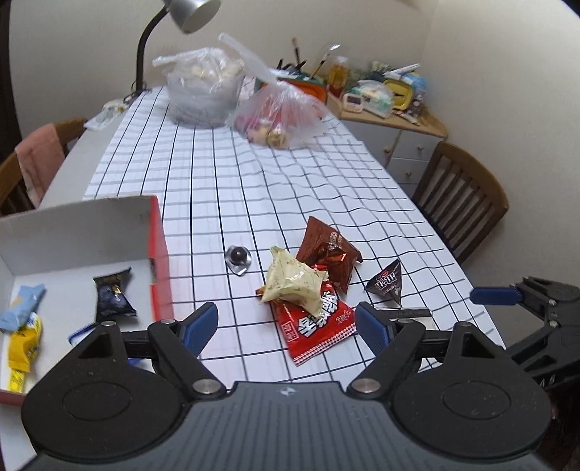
A tight bounding box around the black packet @ (113,295) must grow to also include the small dark packet @ (388,283). Which side edge has to be pushed outward, the right or left one?
A: right
B: left
A
If the small dark packet @ (388,283) and the cream packet @ (294,283) traded places, would the small dark packet @ (388,283) end up to the right or left of the cream packet @ (294,283)?
A: left
B: right
A
To have a horizontal scan of the image reach the cream packet @ (294,283) only after the black packet @ (113,295), should it begin at the left or right edge?
A: left
B: right
A
If you spun the picture half a turn, which of the red packet @ (315,325) or the brown packet @ (328,251) would sit higher in the frame?
A: the red packet
B: the brown packet
A
